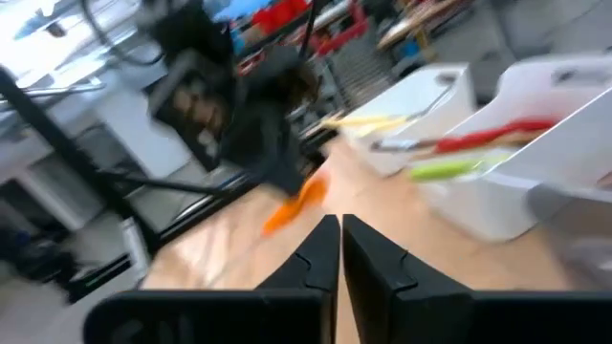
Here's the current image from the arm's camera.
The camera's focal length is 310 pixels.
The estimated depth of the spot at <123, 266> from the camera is 0.79 metres.
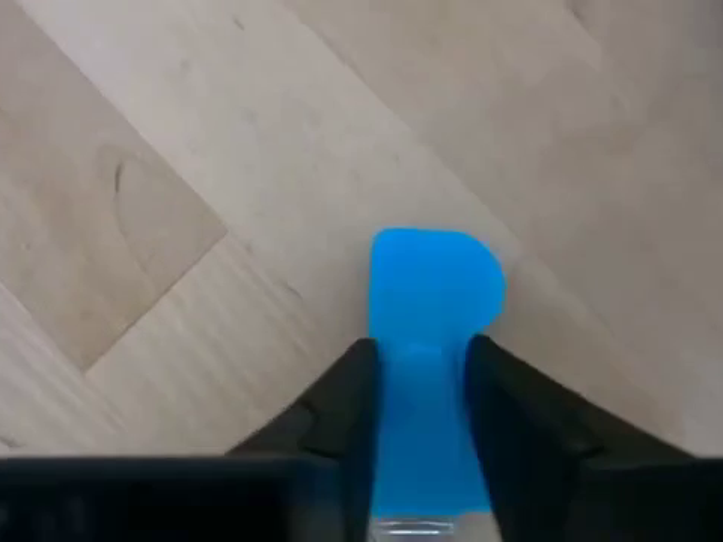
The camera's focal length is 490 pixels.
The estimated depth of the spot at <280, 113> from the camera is 0.11 metres.
